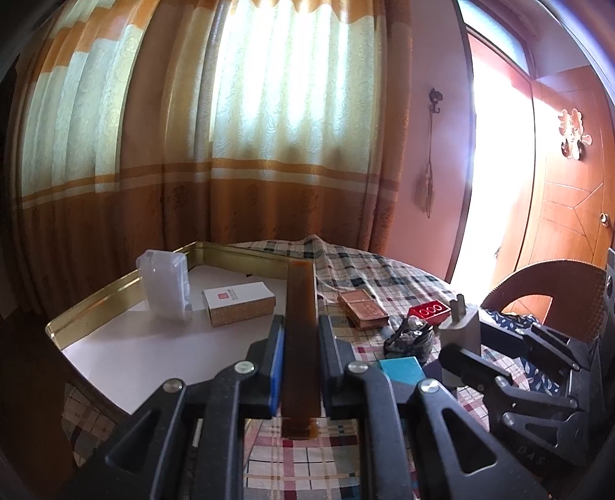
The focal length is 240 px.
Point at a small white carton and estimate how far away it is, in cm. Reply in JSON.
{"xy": [238, 304], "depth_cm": 24.3}
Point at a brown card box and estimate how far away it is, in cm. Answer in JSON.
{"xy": [361, 307], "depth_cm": 29.0}
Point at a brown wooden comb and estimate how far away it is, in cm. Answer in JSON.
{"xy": [301, 327], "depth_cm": 10.9}
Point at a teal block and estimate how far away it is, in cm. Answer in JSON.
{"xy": [399, 369], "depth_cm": 17.5}
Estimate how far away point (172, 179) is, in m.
0.658
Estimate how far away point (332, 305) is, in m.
0.319
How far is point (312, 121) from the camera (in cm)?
64.1
